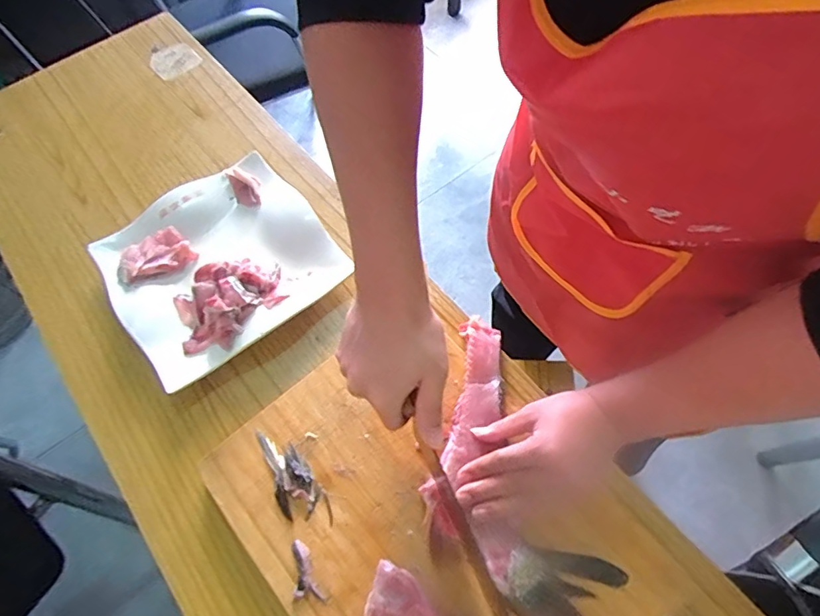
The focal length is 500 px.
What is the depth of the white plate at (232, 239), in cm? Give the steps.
Edge pixels: (121, 326), (308, 201)
Real size ≈ 26.7 cm
Size in the image = √((308 - 121)² + (326 - 201)²) = 225 px
Depth = focal length × real size / size in the image = 500 × 26.7 / 225 = 59.3 cm
